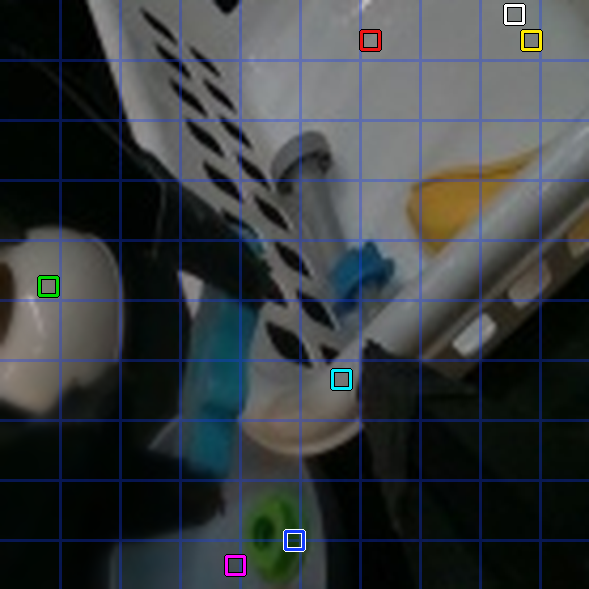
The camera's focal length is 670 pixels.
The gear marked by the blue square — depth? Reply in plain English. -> The image puts the gear marked by the blue square at a depth of 32 centimeters.
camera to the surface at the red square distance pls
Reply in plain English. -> The depth of the surface at the red square is 37 centimeters.
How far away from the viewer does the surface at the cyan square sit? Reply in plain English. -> The camera is separated from the surface at the cyan square by 21 centimeters.
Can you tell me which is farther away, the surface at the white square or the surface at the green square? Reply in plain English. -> Given the surface at the white square and the surface at the green square, the farther one from the lens is the surface at the green square.
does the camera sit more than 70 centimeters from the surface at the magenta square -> no
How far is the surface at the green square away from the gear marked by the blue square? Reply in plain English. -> The segment joining the surface at the green square and the gear marked by the blue square has a length of 20 centimeters.
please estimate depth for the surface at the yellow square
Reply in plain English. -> In this image, the depth of the surface at the yellow square is roughly 33 centimeters.
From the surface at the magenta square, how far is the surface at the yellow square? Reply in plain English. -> The distance from the surface at the magenta square to the surface at the yellow square is 24 centimeters.
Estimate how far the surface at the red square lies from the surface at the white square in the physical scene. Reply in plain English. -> The segment joining the surface at the white square and the surface at the red square has a length of 8 centimeters.
